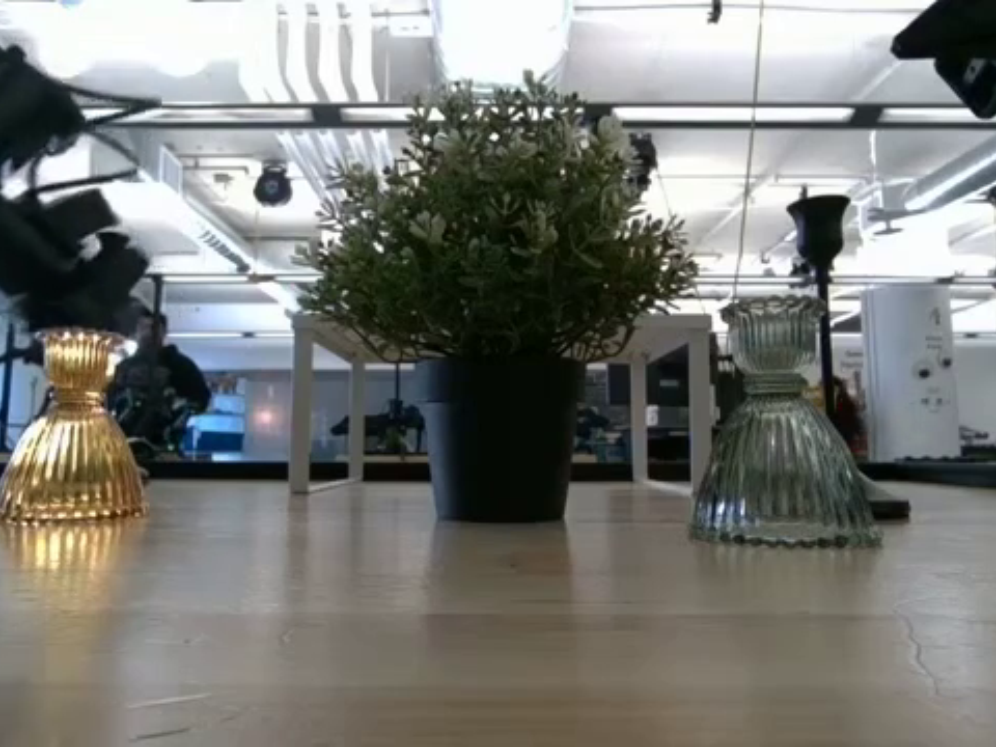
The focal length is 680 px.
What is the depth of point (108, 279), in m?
0.464
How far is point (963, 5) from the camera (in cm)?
40.3
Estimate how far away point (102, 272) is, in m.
0.464
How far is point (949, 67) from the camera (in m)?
0.499
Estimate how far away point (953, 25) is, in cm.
40.3
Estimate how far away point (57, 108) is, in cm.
47.9
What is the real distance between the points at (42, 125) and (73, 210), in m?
0.063
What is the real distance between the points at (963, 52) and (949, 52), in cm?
0.9
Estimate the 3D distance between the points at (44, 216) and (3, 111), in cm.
7.3
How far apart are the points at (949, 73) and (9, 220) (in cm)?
68.1
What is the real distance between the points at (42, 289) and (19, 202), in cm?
6.2
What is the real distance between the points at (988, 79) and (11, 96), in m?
0.681
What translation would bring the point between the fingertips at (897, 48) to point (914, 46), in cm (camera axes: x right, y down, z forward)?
0.6, 0.2, -0.8
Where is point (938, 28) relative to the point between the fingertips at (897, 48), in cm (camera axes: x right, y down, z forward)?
1.6, -0.5, -1.5
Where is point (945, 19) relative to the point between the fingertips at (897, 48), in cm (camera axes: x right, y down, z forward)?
1.9, -1.0, -1.6
